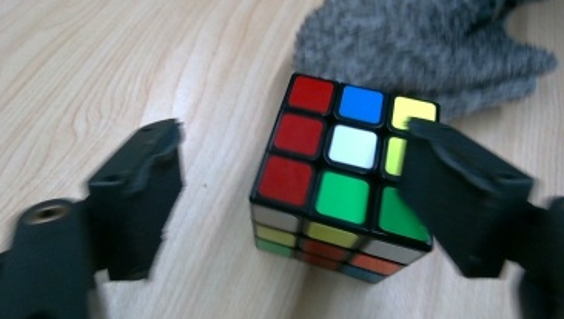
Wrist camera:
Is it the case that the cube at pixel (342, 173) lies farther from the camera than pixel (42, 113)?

no

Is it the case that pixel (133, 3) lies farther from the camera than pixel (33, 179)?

yes

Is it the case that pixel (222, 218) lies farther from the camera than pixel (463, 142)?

yes

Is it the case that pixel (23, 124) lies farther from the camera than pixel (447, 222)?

yes

